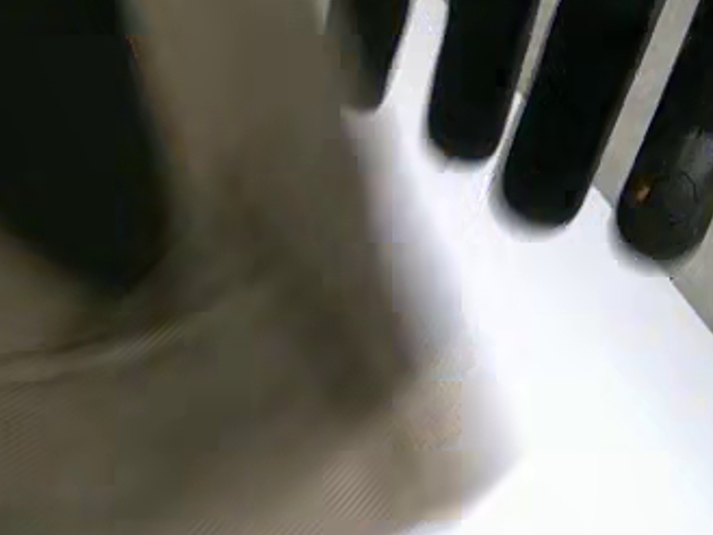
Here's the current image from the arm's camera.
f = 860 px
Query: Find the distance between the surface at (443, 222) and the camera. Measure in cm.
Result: ~39.5 centimetres.
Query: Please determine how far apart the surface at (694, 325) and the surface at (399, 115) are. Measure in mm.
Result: ~241 millimetres.
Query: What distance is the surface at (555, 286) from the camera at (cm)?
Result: ~43.5 centimetres.
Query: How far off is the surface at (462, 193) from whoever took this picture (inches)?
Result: ~16.8 inches.
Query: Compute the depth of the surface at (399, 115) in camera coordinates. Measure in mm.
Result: ~435 millimetres.
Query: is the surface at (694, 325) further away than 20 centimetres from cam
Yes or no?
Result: Yes.
